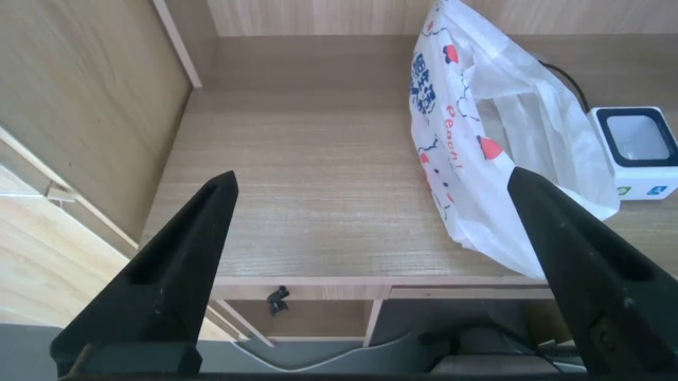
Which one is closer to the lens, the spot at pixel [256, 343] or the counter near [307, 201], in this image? The counter near [307, 201] is closer to the camera.
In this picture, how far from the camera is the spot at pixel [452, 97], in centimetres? The depth is 38.3 centimetres.
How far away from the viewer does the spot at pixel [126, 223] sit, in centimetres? The depth is 44.2 centimetres.
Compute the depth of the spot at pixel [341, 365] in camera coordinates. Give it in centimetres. Roughly 98.9 centimetres from the viewpoint.
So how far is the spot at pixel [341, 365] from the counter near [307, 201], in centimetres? approx 71.5 centimetres
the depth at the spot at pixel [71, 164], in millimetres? 354 millimetres, roughly.
